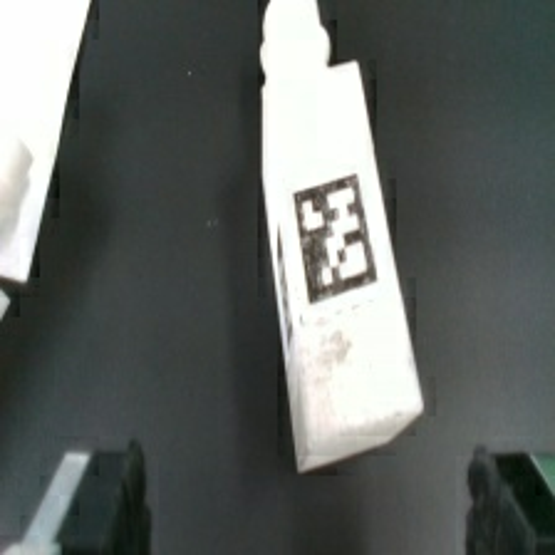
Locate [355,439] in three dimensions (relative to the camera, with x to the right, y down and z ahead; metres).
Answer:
(0.019, 0.024, 0.101)

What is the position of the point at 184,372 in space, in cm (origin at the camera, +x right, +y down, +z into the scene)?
(-3.2, 1.8, 12.9)

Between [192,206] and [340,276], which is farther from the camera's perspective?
[192,206]

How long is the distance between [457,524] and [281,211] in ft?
0.257

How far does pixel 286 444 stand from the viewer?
0.126 m

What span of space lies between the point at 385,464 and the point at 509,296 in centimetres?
6.0

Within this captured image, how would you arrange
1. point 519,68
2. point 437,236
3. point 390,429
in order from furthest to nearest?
point 519,68 → point 437,236 → point 390,429

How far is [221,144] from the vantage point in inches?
5.88

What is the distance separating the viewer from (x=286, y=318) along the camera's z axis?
0.118 metres

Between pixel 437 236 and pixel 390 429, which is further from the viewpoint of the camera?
pixel 437 236

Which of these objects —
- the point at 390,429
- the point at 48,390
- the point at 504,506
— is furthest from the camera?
the point at 48,390

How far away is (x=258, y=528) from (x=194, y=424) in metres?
0.027

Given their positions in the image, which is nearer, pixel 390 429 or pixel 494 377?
pixel 390 429

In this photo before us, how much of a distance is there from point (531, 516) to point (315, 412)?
0.045 metres

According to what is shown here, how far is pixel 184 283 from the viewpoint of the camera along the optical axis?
13.6 cm

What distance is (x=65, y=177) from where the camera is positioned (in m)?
0.143

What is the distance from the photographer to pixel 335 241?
10.9 centimetres

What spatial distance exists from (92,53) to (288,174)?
93mm

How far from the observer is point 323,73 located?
0.399ft

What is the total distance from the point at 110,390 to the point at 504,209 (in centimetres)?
14.6

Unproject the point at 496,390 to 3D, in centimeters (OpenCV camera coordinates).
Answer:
(7.3, 2.2, 13.4)

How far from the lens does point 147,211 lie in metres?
0.141

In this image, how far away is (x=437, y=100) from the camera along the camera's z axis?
160 mm
